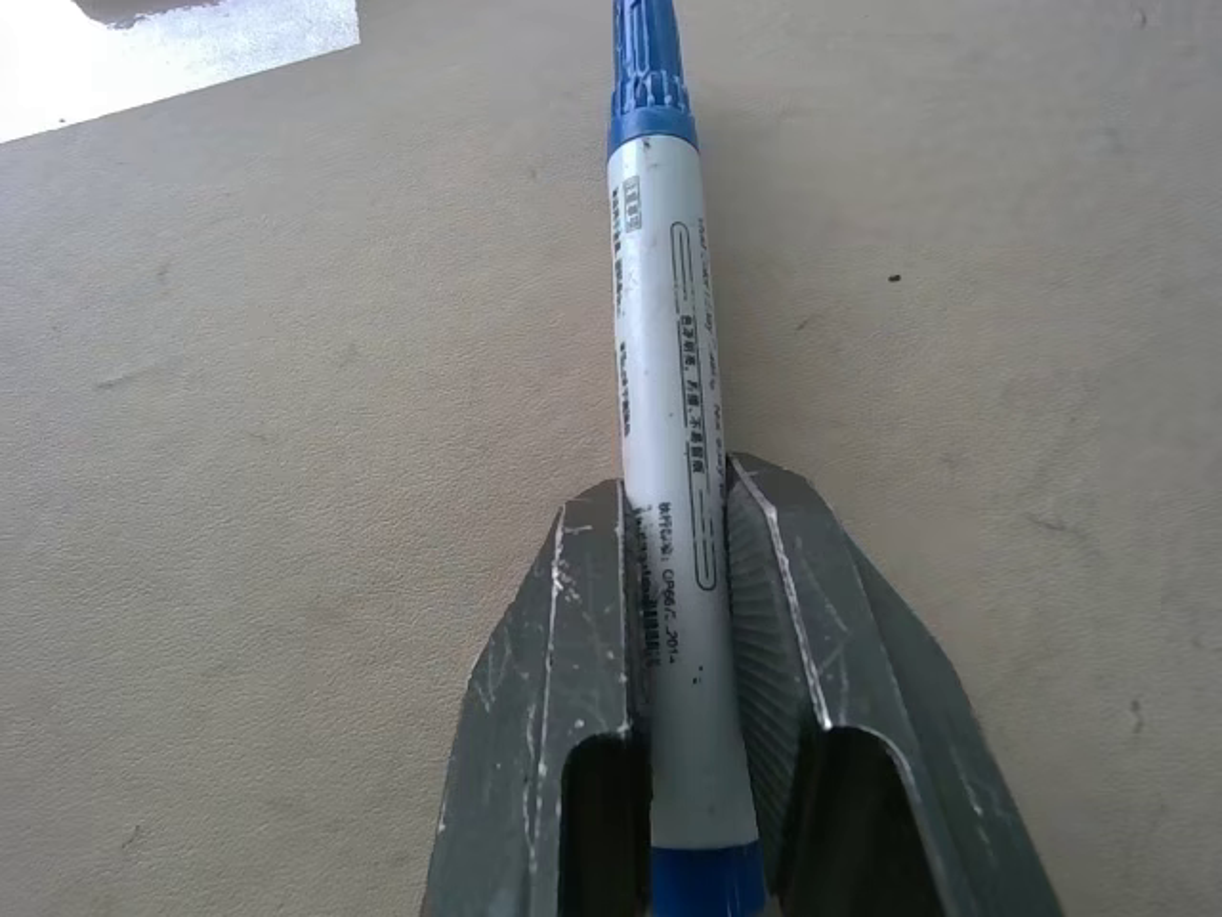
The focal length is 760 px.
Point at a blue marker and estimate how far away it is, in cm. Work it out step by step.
Pixel: (673, 478)
Edges: (624, 462), (724, 455)
Size in the image = sqrt((724 - 624)**2 + (462 - 455)**2) = 100 px
True size ~ 1.3 cm
Depth = focal length * true size / size in the image = 760 * 1.3 / 100 = 9.9 cm
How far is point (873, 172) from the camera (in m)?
0.13
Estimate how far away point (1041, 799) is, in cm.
8.6
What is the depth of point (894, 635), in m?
0.06
